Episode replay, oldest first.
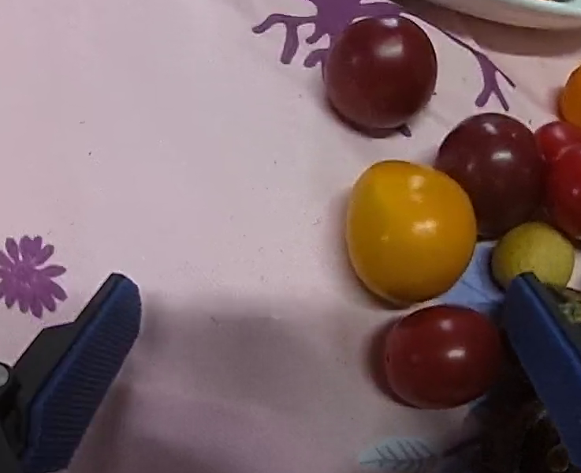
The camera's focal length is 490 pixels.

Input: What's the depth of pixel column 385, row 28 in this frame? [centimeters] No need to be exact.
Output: From where the picture was taken, pixel column 385, row 28 is about 15 centimetres away.
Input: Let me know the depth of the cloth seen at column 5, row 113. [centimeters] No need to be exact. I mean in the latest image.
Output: The photo places the cloth seen at column 5, row 113 at a depth of 15 centimetres.
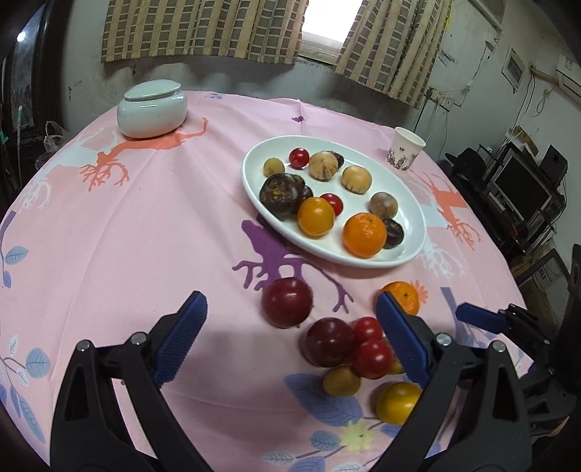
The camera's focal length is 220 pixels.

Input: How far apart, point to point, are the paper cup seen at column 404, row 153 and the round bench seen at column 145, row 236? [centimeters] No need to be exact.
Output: distance from the paper cup seen at column 404, row 153 to the round bench seen at column 145, row 236 is roughly 44 centimetres
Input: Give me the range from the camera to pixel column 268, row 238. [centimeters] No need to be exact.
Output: From the lens, pixel column 268, row 238 is about 21 centimetres away.
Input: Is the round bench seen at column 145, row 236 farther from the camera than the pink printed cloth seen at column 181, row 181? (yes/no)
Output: No.
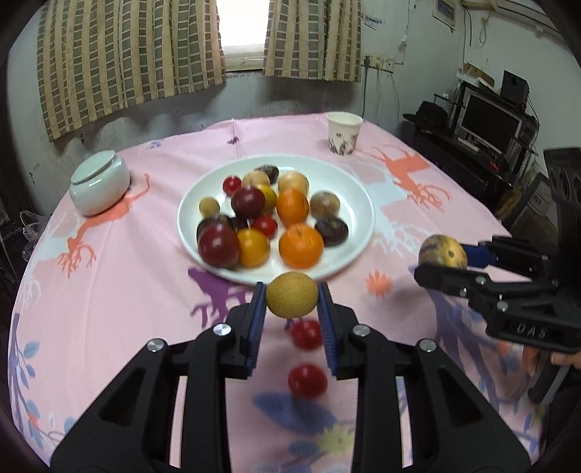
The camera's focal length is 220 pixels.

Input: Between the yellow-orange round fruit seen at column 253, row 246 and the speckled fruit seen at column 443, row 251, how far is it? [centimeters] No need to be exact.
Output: The vector from the speckled fruit seen at column 443, row 251 to the yellow-orange round fruit seen at column 253, row 246 has a length of 17 centimetres.
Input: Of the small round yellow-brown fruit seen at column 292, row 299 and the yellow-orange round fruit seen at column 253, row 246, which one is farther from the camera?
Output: When the yellow-orange round fruit seen at column 253, row 246 and the small round yellow-brown fruit seen at column 292, row 299 are compared by camera distance, the farther is the yellow-orange round fruit.
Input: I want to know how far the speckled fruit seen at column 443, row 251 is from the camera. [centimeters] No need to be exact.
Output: By my estimate, the speckled fruit seen at column 443, row 251 is 13 centimetres from the camera.
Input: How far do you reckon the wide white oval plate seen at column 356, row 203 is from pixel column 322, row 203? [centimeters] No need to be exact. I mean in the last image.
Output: A straight line from the wide white oval plate seen at column 356, row 203 to pixel column 322, row 203 would be 6 centimetres long.
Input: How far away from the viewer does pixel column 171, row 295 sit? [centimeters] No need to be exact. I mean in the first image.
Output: From where the picture was taken, pixel column 171, row 295 is about 14 centimetres away.
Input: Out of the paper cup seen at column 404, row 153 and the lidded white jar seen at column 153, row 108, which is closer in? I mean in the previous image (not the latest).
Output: In the depth comparison of the paper cup seen at column 404, row 153 and the lidded white jar seen at column 153, row 108, the closer one is the lidded white jar.
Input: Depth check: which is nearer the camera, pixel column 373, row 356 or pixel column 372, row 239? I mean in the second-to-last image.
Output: Of pixel column 373, row 356 and pixel column 372, row 239, the one in front from the camera's view is pixel column 373, row 356.
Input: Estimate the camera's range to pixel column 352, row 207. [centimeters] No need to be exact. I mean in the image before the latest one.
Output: Seen from the camera, pixel column 352, row 207 lies at a depth of 29 centimetres.
